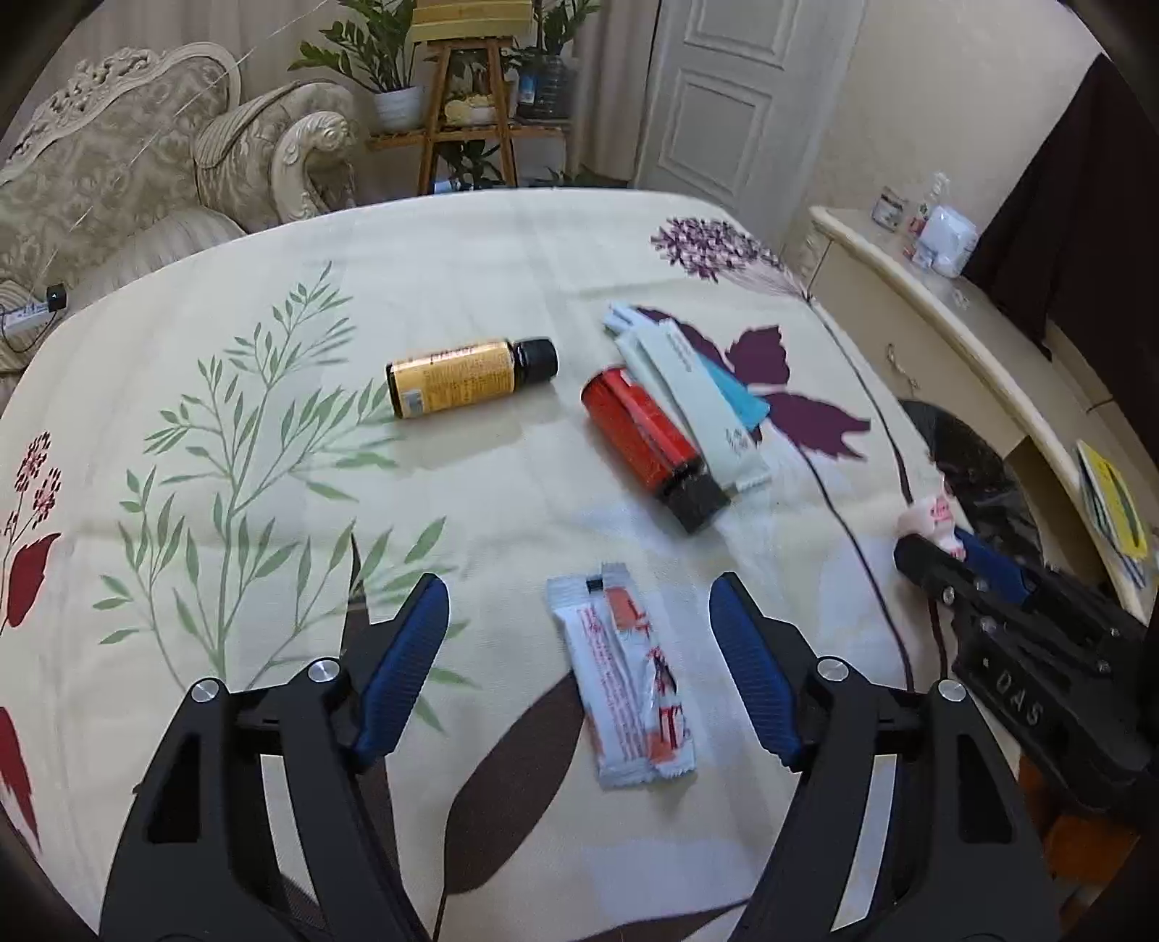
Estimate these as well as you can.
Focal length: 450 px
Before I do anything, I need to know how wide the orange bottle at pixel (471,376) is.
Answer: ~0.024 m
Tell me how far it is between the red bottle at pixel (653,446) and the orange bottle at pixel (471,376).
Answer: ~0.076 m
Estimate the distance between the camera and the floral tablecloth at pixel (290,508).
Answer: ~0.147 m
